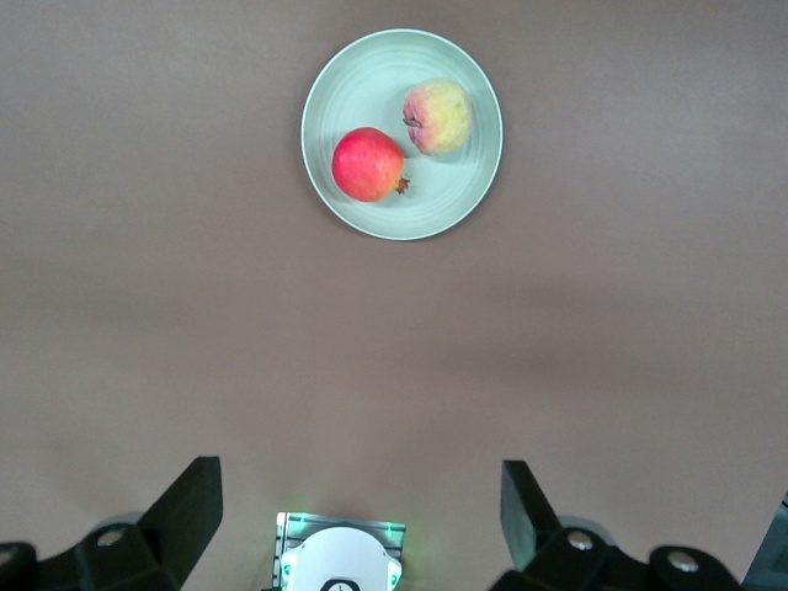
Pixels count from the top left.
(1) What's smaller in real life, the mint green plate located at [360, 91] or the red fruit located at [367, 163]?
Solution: The red fruit.
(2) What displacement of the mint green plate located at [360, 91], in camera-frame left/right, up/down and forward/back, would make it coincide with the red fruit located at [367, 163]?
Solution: Right by 1.1 cm / down by 9.4 cm / back by 4.5 cm.
